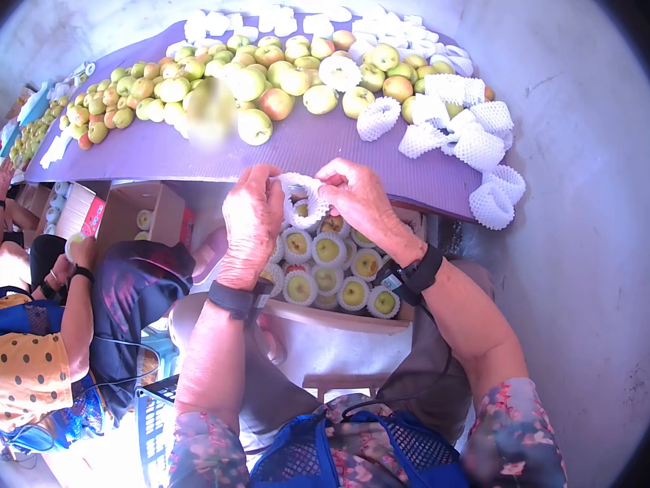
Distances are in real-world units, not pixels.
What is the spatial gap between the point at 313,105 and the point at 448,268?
1.183 feet

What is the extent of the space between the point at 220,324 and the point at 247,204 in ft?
0.452

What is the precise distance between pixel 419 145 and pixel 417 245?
0.207 meters

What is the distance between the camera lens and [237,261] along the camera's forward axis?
0.878ft

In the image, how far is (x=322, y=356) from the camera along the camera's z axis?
0.706m

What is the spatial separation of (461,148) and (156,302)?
688 millimetres

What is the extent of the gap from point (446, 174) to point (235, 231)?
37.1 centimetres

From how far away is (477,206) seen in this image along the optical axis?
1.193 feet

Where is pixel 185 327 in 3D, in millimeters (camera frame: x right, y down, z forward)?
(-189, 114, 290)

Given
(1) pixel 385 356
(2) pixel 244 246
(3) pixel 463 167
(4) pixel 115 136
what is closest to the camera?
(2) pixel 244 246

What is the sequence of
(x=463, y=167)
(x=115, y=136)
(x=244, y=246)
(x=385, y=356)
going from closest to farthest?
(x=244, y=246)
(x=463, y=167)
(x=115, y=136)
(x=385, y=356)

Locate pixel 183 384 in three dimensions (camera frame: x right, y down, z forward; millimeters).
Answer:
(-167, 168, 229)

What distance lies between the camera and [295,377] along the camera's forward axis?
2.230ft

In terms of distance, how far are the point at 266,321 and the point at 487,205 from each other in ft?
2.131

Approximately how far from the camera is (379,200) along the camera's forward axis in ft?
0.928

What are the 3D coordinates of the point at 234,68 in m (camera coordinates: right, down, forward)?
(-0.177, -0.362, 0.392)

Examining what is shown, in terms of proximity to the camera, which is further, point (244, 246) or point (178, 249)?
point (178, 249)

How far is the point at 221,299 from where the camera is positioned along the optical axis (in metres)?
0.256

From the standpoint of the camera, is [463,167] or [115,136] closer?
[463,167]

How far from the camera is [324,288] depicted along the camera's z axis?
605mm

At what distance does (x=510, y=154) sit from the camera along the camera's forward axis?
40.6cm

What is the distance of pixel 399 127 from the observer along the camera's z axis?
0.434m
